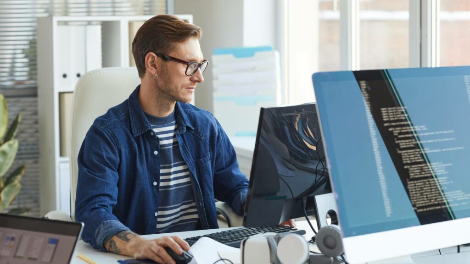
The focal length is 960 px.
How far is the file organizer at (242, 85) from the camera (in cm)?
377.6
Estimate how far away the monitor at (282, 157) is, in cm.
201.5
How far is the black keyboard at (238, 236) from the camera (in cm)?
217.2
